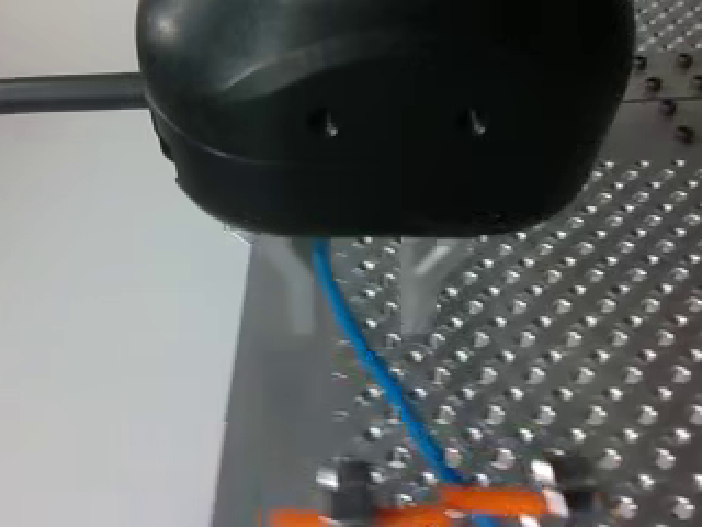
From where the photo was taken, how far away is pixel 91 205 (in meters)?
0.43

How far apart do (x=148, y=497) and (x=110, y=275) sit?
0.15m

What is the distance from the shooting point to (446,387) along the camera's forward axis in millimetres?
288

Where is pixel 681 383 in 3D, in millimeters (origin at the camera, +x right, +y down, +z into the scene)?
(138, 50, 287)

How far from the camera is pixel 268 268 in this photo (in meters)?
0.35

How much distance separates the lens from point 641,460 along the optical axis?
262 millimetres

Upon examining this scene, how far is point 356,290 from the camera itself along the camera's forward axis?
1.091 ft

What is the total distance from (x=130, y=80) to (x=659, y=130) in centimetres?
39.9

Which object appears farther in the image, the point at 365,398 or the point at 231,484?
the point at 365,398

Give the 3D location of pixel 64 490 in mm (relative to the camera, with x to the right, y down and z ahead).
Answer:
(-118, 94, 267)

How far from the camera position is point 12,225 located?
412 millimetres

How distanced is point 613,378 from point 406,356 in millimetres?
87

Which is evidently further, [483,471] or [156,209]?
[156,209]

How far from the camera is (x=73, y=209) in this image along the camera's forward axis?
0.42 metres

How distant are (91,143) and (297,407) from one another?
31.2cm

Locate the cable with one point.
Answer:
[376,372]

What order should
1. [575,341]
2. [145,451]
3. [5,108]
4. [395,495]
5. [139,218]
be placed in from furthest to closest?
1. [5,108]
2. [139,218]
3. [575,341]
4. [145,451]
5. [395,495]

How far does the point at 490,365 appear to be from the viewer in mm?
296
